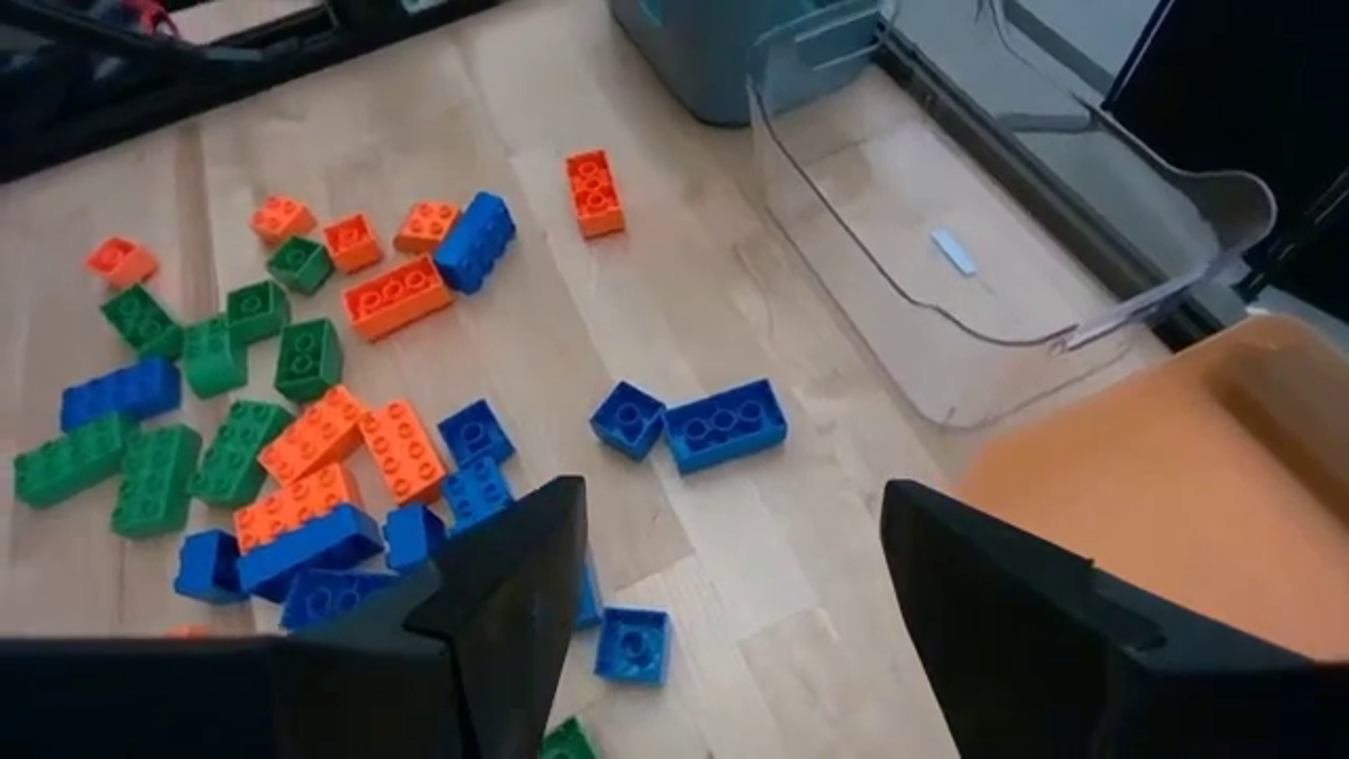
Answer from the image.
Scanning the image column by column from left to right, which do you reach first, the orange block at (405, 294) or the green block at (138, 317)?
the green block
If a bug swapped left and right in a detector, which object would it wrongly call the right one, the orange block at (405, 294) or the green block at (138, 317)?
the green block
